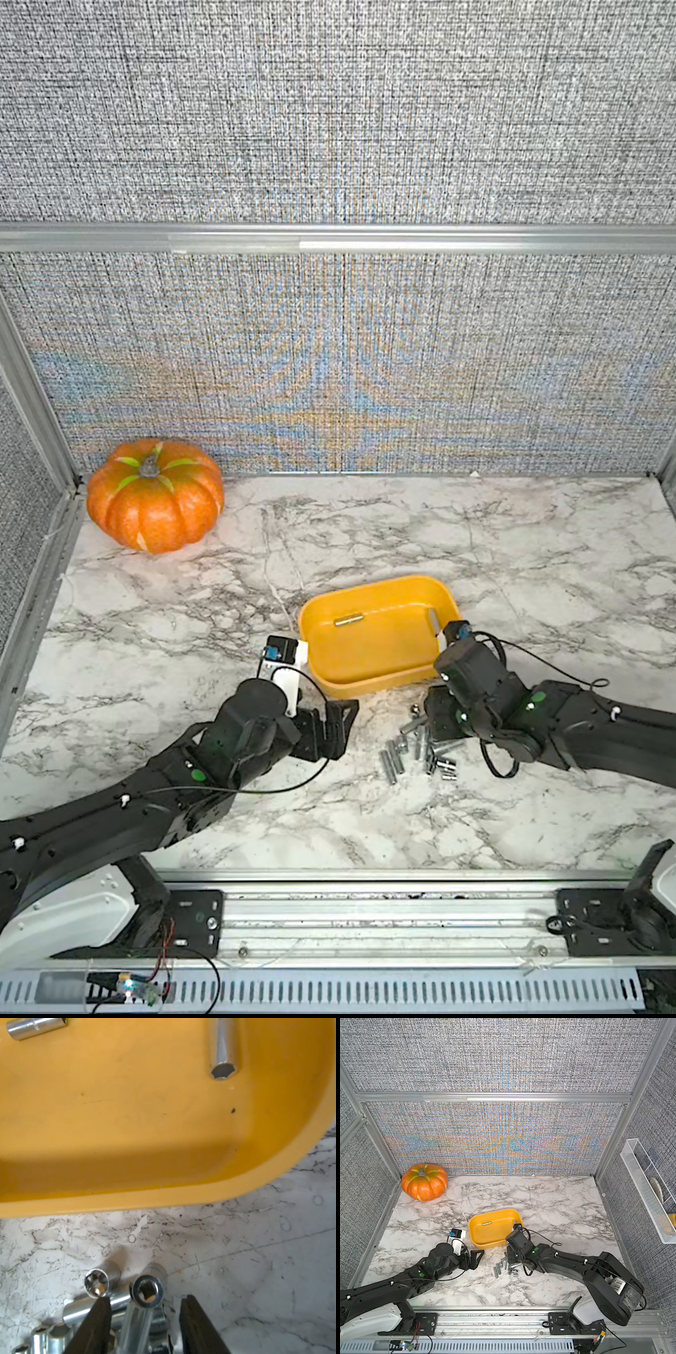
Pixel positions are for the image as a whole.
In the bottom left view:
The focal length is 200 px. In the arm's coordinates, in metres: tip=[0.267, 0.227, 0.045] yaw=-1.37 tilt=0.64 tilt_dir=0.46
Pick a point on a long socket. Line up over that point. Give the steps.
Long socket: pixel (145, 1296)
Where the gripper would land: (150, 1303)
Error right in the picture ~ -0.003 m
Error up in the picture ~ 0.003 m
Picture right, in the arm's axes = (cos(yaw), sin(yaw)) = (cos(-1.37), sin(-1.37)) = (0.199, -0.980)
Picture up, in the arm's axes = (-sin(yaw), cos(yaw)) = (0.980, 0.199)
Move = error right * picture right + error up * picture up = -0.003 * (0.199, -0.980) + 0.003 * (0.980, 0.199) = (0.002, 0.004) m
New position = tip + move = (0.267, 0.227) + (0.002, 0.004) = (0.269, 0.231) m
Length of the move = sqrt(0.002**2 + 0.004**2) = 0.004 m
Lined up before the move (within 0.02 m)? 0.004 < 0.02, so yes
